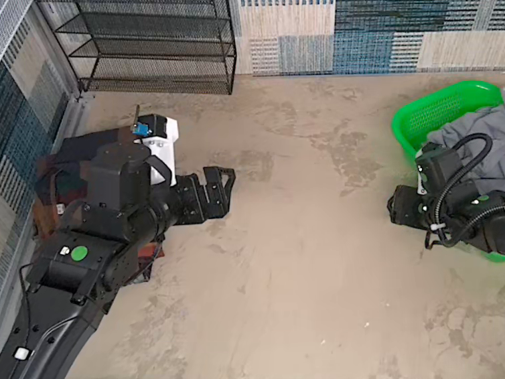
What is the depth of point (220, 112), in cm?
117.3
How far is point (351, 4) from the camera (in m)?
1.126
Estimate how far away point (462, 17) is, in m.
1.162
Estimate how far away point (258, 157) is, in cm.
108.9
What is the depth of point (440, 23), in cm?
117.1
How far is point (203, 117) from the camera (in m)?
1.165
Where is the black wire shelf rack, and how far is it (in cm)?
(173, 31), 116.8 cm
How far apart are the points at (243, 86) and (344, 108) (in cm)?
24.9
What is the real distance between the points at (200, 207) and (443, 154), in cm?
35.2
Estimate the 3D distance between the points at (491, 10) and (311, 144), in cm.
50.8
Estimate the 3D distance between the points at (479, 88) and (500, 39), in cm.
20.4
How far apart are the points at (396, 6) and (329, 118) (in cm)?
29.1
